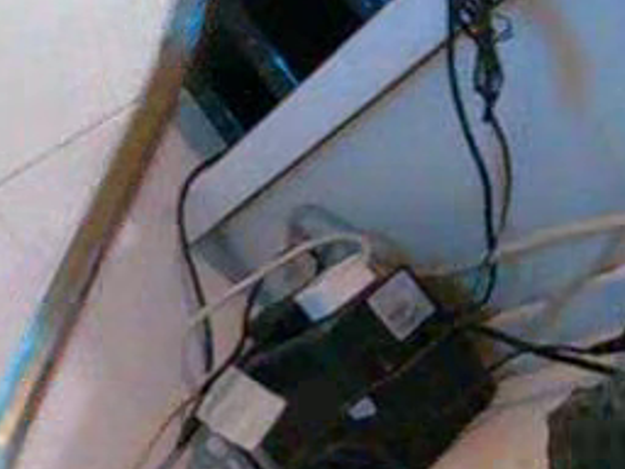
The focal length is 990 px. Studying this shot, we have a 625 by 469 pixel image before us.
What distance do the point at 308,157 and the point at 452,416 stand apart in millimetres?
215

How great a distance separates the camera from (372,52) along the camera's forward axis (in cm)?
58.8

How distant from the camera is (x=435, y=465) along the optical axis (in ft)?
1.899

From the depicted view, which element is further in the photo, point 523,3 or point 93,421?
point 93,421

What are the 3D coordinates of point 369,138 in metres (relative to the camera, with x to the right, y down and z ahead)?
(0.034, -0.062, 0.651)

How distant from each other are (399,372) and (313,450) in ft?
0.254

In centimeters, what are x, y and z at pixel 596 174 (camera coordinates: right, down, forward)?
(14.8, -3.1, 54.7)

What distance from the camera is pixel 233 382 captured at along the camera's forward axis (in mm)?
627

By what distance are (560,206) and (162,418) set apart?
13.95 inches

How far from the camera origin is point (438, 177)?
0.625 meters

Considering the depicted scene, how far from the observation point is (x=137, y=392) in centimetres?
75.8

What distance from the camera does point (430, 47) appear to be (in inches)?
22.04

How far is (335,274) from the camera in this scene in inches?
24.63

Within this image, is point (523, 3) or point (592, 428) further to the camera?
point (523, 3)

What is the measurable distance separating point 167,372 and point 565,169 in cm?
36.3

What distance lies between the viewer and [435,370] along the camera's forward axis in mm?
607

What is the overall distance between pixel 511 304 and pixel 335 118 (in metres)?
0.161

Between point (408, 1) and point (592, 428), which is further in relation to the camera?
point (408, 1)

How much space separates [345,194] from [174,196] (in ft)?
0.635

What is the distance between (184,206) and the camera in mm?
811

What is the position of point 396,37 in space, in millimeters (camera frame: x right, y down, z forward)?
(44, -110, 570)

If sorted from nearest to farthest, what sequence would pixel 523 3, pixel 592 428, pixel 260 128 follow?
pixel 592 428 < pixel 523 3 < pixel 260 128

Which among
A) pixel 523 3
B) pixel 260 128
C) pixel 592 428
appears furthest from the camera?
pixel 260 128
